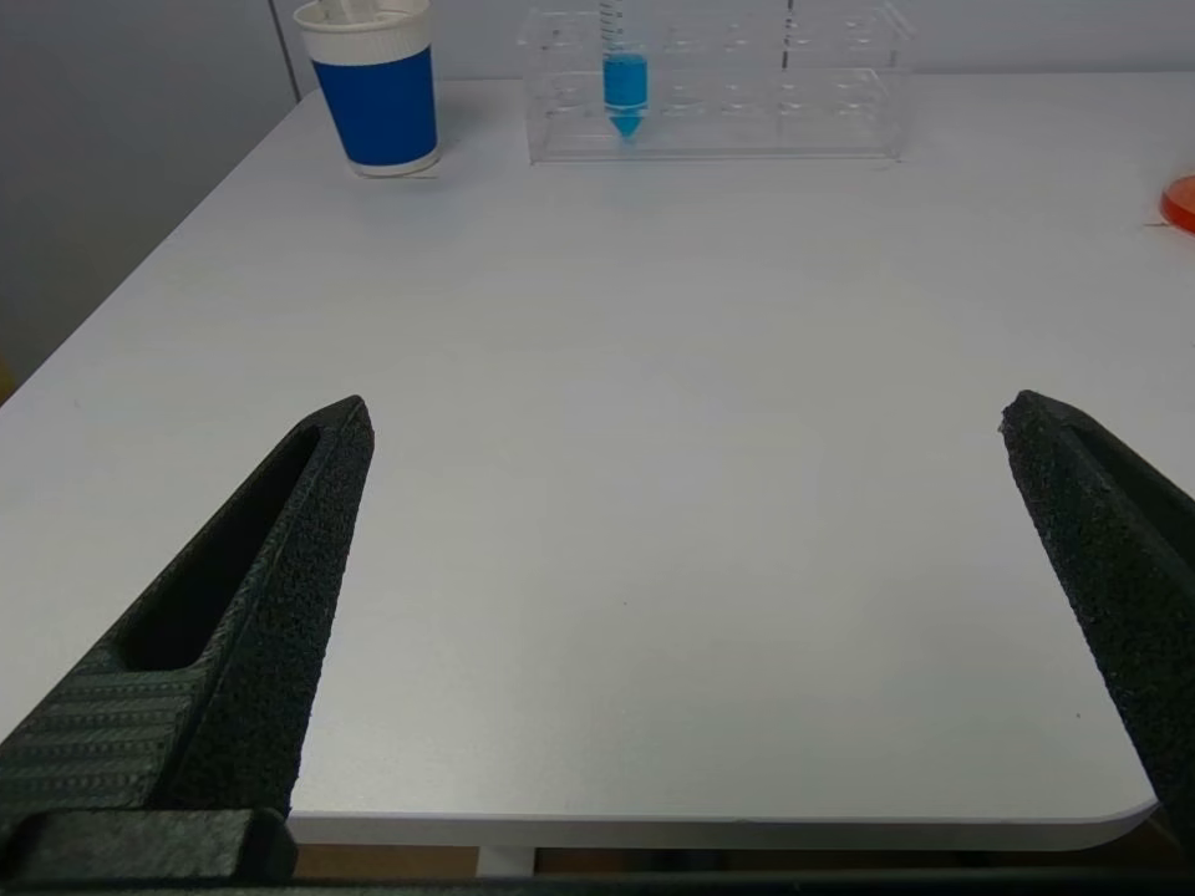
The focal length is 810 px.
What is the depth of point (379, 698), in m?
0.236
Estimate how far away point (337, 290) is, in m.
0.406
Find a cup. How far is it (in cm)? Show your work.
Location: (369, 47)
Endpoints: (322, 91), (432, 84)
Span in the image = sqrt((432 - 322)^2 + (91 - 84)^2) = 110 px
Real span: about 6.3 cm
Distance from the camera = focal length * real span / span in the image = 810 * 6.3 / 110 = 46.4 cm
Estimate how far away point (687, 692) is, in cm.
23.4
